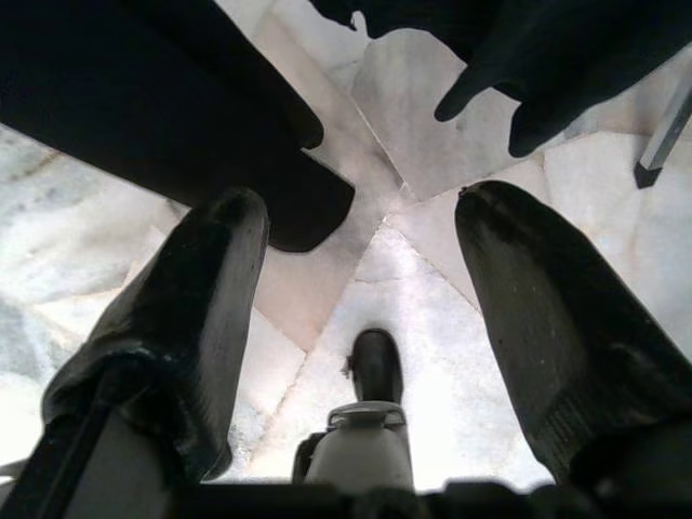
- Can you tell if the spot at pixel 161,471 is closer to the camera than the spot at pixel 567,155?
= yep
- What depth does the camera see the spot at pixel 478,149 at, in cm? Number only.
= 64.7
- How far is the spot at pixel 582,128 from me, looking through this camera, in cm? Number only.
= 64.1
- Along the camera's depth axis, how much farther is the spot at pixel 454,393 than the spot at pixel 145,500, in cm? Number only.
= 54.9
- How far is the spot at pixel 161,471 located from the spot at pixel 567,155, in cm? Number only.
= 68.7
